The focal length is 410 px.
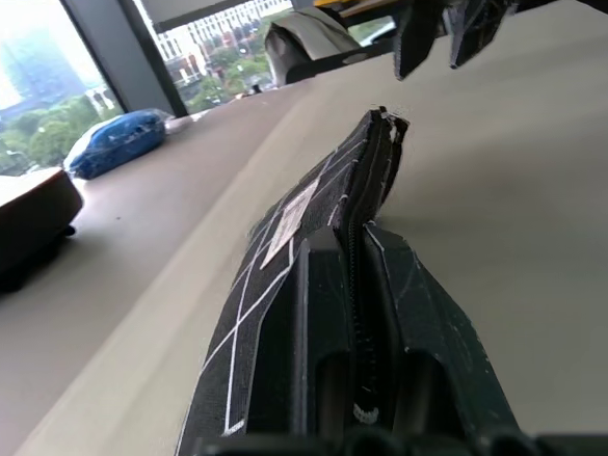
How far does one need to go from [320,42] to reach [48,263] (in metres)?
0.912

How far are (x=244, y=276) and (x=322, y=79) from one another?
1.887 feet

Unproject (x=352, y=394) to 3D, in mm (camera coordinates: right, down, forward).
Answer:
(8, 27, 67)

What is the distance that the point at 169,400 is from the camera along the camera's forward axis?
0.197 m

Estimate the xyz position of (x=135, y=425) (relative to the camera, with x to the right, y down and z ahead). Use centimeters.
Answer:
(-7.7, 9.1, 19.2)

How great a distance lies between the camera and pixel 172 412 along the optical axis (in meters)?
0.191

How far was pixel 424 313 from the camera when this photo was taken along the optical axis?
0.221ft

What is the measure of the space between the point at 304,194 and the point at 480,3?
17.1 centimetres

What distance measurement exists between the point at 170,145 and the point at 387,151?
0.544m

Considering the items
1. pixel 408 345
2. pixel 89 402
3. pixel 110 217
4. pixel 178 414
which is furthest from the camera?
pixel 110 217

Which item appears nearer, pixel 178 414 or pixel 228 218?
pixel 178 414

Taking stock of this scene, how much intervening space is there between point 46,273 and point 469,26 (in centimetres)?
40.0

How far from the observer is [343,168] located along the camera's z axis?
0.477 ft

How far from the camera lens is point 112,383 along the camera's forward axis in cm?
22.2

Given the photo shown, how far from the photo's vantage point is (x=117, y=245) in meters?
0.379

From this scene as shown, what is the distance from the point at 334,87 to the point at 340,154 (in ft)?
1.508

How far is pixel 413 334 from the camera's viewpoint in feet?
0.210

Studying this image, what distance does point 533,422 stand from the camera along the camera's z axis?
130 mm

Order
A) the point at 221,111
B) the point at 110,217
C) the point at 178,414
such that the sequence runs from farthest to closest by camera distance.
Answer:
1. the point at 221,111
2. the point at 110,217
3. the point at 178,414

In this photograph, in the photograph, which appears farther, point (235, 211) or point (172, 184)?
point (172, 184)

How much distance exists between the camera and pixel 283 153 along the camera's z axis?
431mm

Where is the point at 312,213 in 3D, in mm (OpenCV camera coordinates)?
(3, -5, 136)

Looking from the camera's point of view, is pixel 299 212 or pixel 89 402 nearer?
pixel 299 212
